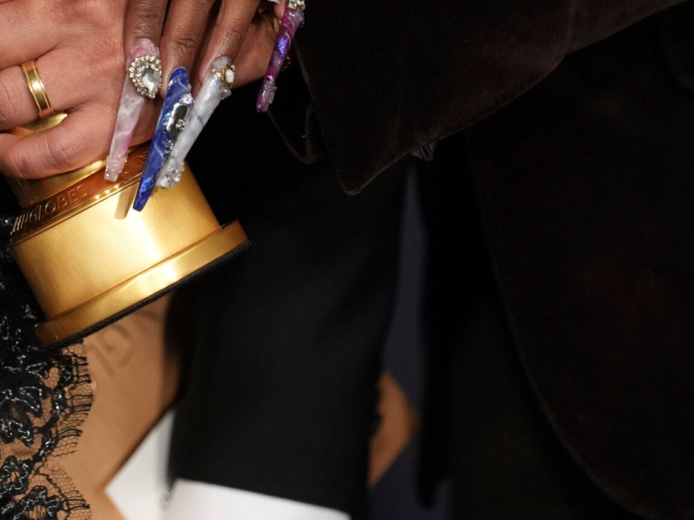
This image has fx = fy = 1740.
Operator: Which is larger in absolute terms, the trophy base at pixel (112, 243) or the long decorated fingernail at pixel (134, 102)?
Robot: the trophy base
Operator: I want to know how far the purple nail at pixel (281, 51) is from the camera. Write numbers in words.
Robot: twenty-seven inches
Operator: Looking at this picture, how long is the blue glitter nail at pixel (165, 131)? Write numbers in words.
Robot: two inches
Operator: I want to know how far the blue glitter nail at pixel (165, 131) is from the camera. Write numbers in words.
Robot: twenty-five inches
